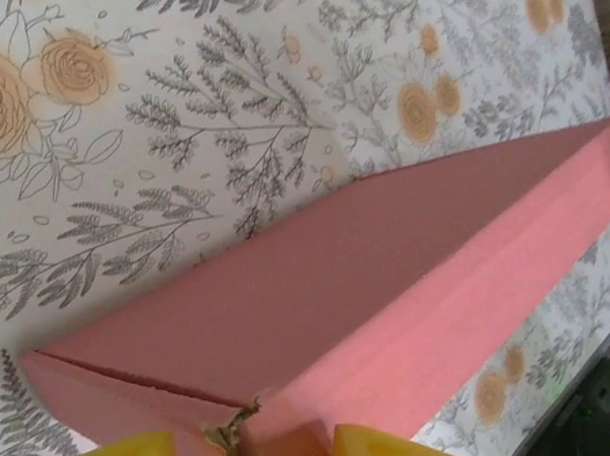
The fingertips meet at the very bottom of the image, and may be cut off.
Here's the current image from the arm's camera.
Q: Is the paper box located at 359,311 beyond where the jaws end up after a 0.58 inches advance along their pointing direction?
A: Yes
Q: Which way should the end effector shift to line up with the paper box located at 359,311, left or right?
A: Right
